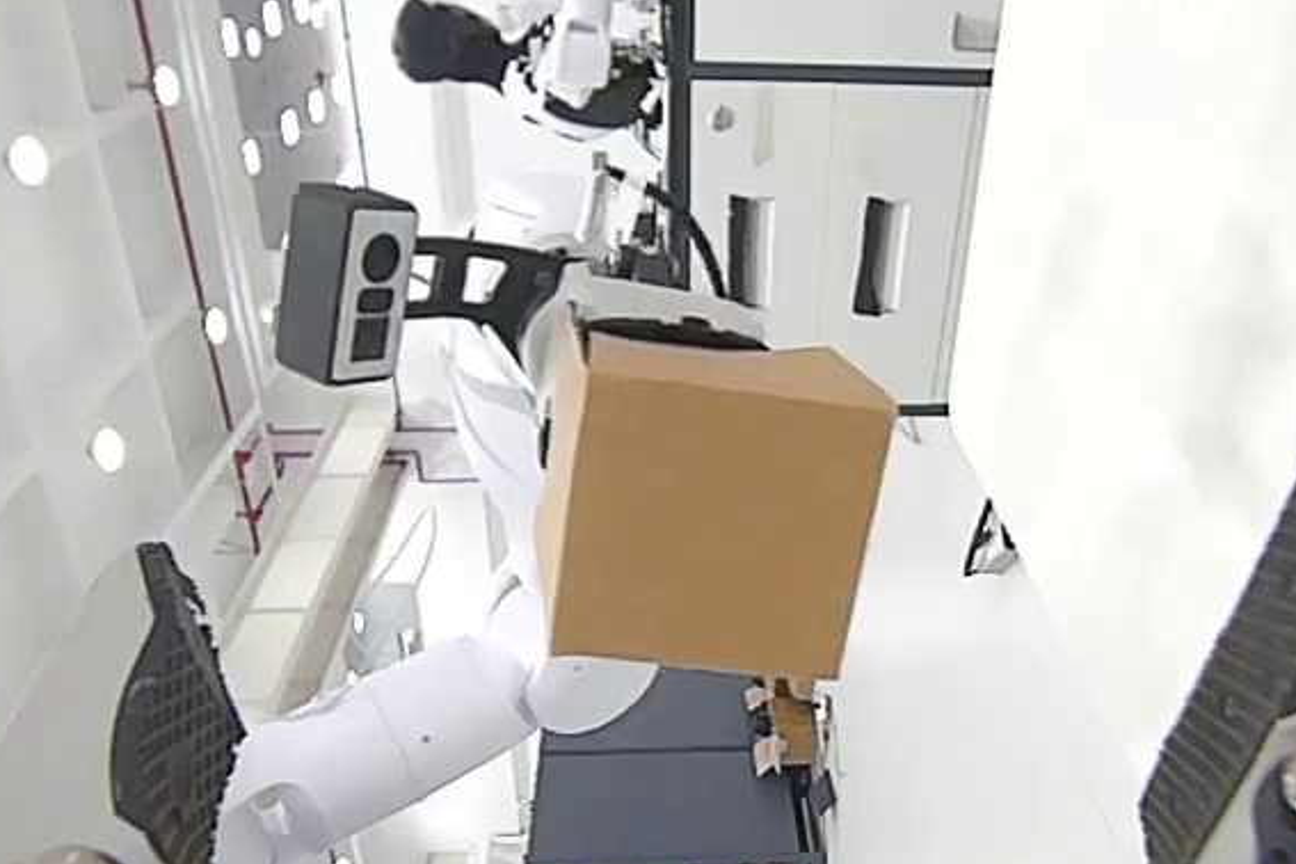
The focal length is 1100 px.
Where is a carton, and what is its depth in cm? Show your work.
Position in the image: (709, 506)
Opposite edges: (544, 484), (873, 523)
Size in pixels = sqrt((873 - 544)^2 + (523 - 484)^2) = 331 px
True size ≈ 8.7 cm
Distance from the camera = focal length * true size / size in pixels = 1100 * 8.7 / 331 = 28.9 cm
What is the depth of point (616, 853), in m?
4.96
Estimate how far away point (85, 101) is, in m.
5.76
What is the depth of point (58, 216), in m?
5.48
